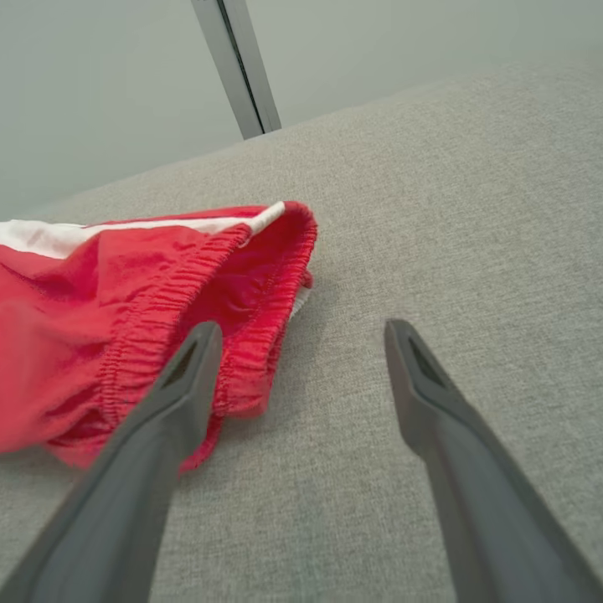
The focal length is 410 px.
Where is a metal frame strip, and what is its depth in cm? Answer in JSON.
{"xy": [237, 67], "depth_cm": 67.2}
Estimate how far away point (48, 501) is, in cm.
16.7
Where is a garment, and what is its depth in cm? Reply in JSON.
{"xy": [69, 335], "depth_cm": 15.9}
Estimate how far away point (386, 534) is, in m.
0.129
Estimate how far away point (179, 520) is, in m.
0.149
